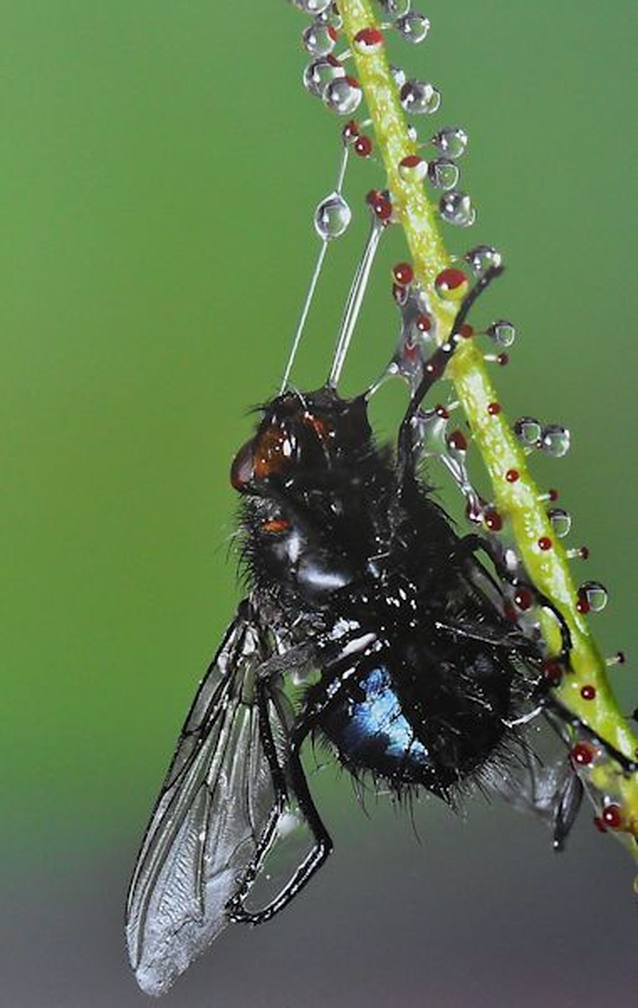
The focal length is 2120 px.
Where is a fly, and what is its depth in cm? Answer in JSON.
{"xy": [355, 666], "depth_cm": 5.2}
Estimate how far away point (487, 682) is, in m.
0.051
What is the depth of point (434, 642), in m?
0.051
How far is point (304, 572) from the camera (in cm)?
5.2
